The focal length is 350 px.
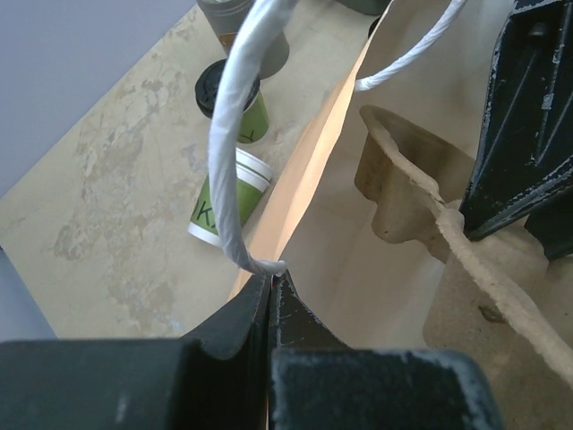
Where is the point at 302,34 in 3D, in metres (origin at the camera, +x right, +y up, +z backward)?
(0.017, 0.321, -0.608)

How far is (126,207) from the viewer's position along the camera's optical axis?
58.1 centimetres

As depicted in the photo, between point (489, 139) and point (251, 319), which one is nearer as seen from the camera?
point (251, 319)

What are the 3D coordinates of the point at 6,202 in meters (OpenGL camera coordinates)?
(-0.536, 0.028, -0.648)

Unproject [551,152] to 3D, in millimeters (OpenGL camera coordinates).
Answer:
(82, 20, -108)

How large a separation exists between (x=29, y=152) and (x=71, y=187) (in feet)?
0.382

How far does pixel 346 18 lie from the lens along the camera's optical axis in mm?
596

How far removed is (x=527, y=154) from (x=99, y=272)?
59.5 cm

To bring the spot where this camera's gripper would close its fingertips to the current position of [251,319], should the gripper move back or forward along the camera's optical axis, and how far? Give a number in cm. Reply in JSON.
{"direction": "back", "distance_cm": 5.9}

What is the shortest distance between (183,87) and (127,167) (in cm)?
17.7

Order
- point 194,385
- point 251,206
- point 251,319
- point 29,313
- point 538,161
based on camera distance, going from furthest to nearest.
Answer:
point 29,313 → point 251,206 → point 538,161 → point 251,319 → point 194,385

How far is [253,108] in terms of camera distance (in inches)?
18.73

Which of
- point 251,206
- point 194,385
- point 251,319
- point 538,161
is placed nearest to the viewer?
point 194,385

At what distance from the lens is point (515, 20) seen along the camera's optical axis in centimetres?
12.0

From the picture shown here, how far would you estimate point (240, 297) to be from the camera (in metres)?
0.106

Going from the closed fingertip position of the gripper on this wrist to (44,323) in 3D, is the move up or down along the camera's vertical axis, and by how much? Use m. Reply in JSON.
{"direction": "down", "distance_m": 0.145}

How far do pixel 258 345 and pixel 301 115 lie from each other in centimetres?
51.7

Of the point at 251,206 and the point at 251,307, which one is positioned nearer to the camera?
the point at 251,307

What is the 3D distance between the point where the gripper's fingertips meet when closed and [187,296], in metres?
0.398

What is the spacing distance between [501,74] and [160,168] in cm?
55.3

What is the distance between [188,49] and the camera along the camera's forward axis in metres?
0.661

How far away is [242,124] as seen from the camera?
1.620ft

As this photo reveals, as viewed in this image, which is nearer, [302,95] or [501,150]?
[501,150]

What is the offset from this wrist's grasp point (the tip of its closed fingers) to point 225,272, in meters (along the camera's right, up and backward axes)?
(-0.089, -0.055, -0.357)

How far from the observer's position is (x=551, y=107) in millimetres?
111

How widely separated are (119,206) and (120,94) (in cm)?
23.6

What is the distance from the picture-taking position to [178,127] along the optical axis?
608mm
